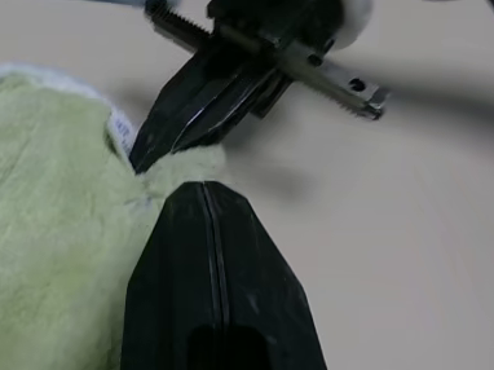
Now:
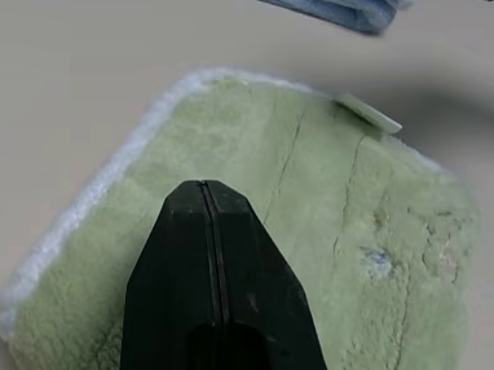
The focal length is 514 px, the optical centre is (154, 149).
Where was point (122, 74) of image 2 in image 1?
out of view
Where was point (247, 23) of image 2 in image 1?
[45, 22]
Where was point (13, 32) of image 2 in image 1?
out of view
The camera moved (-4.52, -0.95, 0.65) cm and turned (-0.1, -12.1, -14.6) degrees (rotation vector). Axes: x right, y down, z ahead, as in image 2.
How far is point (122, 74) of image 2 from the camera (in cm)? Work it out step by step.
Same point in image 1: out of view, so can't triangulate
Depth ≈ 32.4 cm
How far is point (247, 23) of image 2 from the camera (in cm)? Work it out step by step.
Same point in image 1: (45, 22)
Lens distortion: small
With the camera's turn undone = (45, 22) rotated by (0.1, 12.1, 14.6) degrees = (189, 14)
Shift in x = 189 − 247 = -58 px
Pixels from centre = 189 − 154 = 35 px
Depth = (focal length × move right − pixels from centre × move ahead) ÷ shift = (514 × (-4.52) − 35 × 0.65) ÷ (-58) = (-2323.28 − 22.75) ÷ (-58) = -2346.03 ÷ (-58) = 40.4 cm
